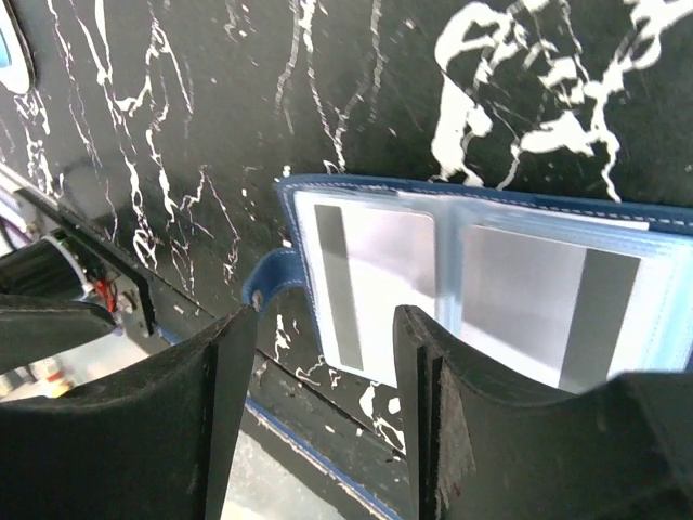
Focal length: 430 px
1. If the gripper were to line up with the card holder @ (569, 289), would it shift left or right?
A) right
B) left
A)
